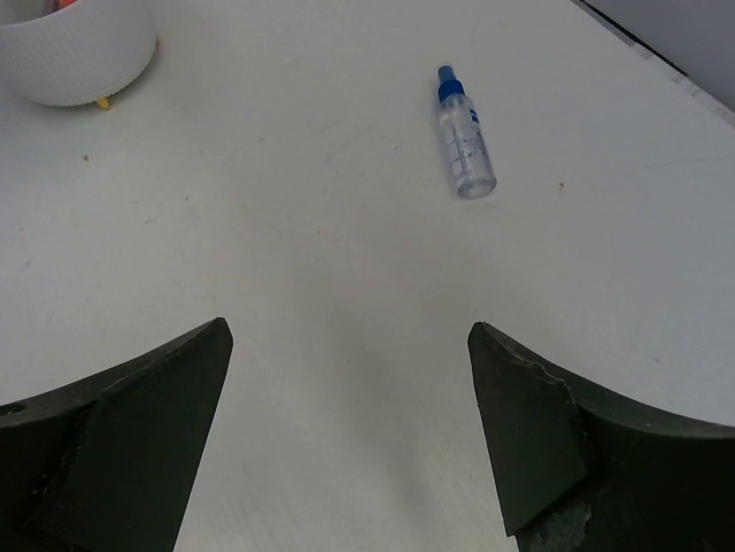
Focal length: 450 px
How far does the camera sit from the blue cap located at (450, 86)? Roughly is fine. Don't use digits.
Thirty-nine centimetres
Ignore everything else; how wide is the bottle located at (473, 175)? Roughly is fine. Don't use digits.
Three centimetres
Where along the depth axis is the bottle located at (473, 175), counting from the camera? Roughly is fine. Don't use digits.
Thirty-four centimetres
